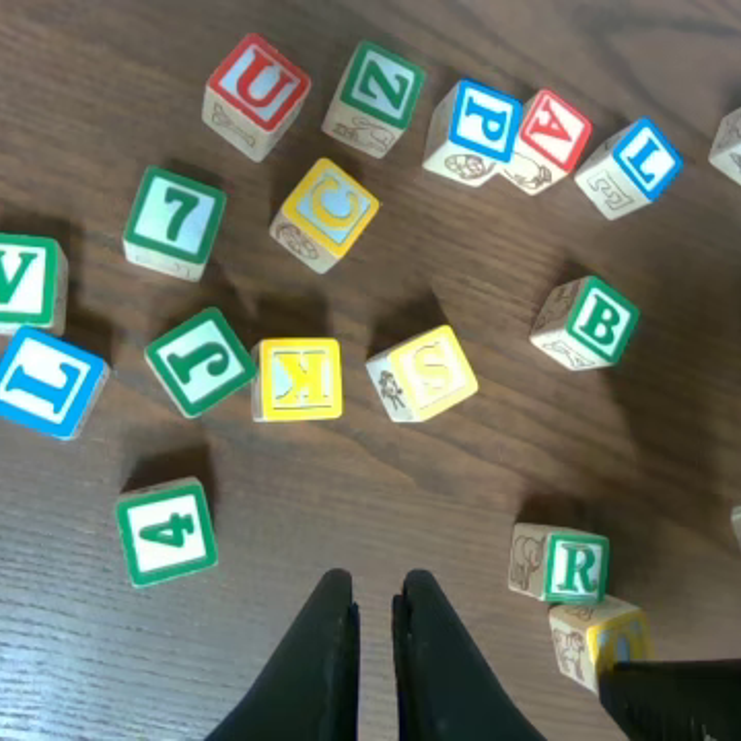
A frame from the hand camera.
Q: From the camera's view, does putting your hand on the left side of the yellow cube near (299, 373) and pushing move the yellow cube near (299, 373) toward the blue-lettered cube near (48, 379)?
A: no
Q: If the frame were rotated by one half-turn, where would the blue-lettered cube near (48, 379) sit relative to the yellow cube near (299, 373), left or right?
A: right
